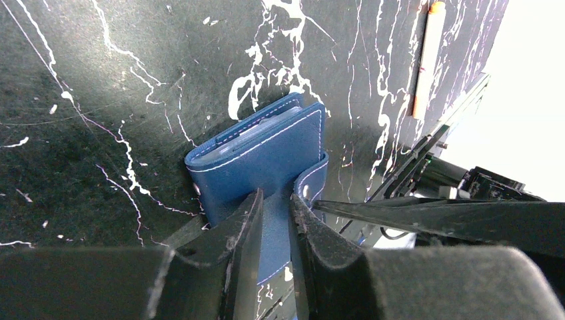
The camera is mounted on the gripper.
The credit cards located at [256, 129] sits 14.1 cm from the camera.
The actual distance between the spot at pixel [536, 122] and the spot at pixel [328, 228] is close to 68.6 cm.
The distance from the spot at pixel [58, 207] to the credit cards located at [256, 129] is 8.4 cm.
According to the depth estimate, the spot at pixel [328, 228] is 9.7 cm from the camera.
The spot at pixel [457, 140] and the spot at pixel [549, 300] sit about 70.9 cm from each other.
